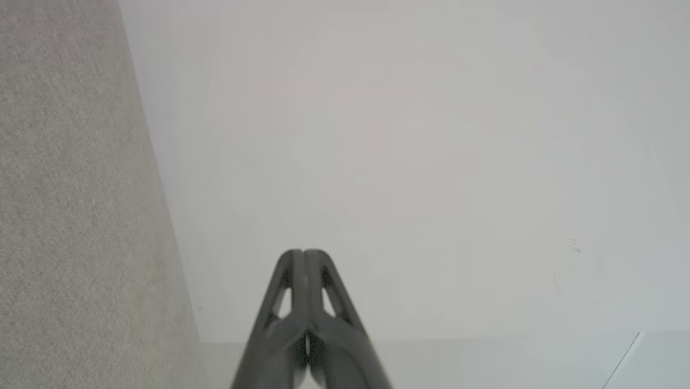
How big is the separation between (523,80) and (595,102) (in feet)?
0.312

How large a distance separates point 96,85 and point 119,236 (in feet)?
0.353

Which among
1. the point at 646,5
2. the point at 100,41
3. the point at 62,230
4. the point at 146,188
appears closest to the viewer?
the point at 62,230

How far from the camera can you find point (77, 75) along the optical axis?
24.8cm

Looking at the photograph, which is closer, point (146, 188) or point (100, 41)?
point (100, 41)

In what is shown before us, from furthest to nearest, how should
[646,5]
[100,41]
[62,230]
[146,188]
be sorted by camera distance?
1. [646,5]
2. [146,188]
3. [100,41]
4. [62,230]

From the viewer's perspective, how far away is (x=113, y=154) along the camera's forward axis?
0.292m

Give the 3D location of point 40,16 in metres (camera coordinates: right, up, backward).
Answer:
(-0.166, 0.097, -0.212)

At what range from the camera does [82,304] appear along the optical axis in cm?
24.0

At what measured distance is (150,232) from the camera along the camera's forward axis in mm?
355

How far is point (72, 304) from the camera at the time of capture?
0.229 meters

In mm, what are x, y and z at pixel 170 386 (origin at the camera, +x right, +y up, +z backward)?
(-168, -185, -390)

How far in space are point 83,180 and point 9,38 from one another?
9.1 cm

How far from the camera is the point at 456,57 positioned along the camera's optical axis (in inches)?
20.17

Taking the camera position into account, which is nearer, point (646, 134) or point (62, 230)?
point (62, 230)

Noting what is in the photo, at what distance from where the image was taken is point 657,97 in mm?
537

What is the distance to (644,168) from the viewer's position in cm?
59.1

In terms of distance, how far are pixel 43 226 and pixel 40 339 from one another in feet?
0.193

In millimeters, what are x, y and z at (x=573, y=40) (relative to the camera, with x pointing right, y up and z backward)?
(259, 176, -501)

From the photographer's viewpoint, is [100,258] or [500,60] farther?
[500,60]

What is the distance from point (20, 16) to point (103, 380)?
0.223 metres

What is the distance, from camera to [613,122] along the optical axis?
0.553 meters

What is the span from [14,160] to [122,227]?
0.121 m
